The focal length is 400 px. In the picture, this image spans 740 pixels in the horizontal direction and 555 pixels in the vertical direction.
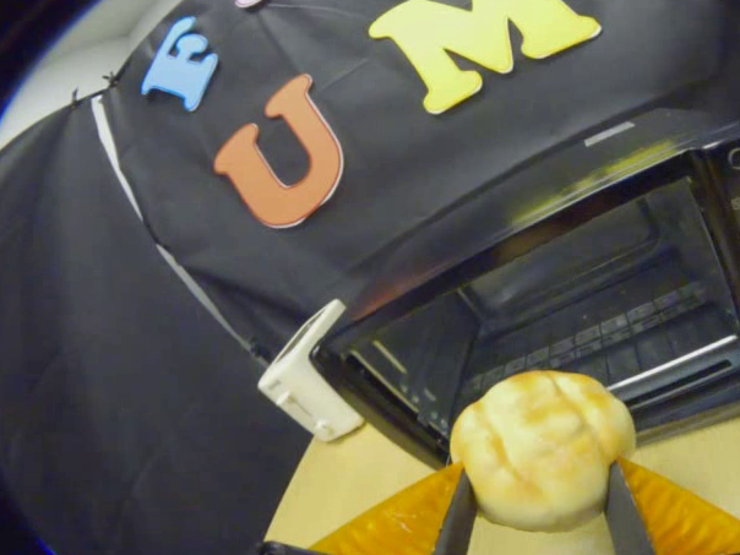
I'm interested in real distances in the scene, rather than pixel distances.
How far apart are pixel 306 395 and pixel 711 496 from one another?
0.508 metres

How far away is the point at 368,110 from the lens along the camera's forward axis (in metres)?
0.709

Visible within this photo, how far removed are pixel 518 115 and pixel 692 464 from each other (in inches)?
24.98

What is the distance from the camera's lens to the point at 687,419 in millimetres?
189

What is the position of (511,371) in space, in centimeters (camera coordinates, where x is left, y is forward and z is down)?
(-12.6, 33.1, 9.8)

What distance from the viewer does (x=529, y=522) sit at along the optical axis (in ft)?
0.323

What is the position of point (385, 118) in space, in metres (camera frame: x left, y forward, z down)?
(-0.002, 0.700, -0.338)

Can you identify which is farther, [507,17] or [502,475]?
[507,17]

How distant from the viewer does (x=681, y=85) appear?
0.426m

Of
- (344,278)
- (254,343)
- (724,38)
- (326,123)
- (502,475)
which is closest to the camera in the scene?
(502,475)

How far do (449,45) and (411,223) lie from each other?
1.294 feet

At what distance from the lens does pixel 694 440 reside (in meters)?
0.179

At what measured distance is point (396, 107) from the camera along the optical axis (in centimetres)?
68.5

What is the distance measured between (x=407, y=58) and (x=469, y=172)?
0.293m

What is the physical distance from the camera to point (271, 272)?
0.902m

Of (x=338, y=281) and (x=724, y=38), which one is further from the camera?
(x=338, y=281)

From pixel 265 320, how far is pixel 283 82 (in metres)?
0.613

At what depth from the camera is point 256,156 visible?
2.686ft

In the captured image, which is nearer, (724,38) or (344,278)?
(724,38)

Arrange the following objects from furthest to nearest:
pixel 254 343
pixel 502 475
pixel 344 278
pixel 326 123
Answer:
pixel 254 343 → pixel 344 278 → pixel 326 123 → pixel 502 475

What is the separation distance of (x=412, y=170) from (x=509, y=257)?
0.556 metres

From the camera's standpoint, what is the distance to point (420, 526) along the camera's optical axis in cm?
8.9

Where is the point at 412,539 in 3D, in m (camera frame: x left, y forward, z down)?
(-0.003, 0.082, 0.076)
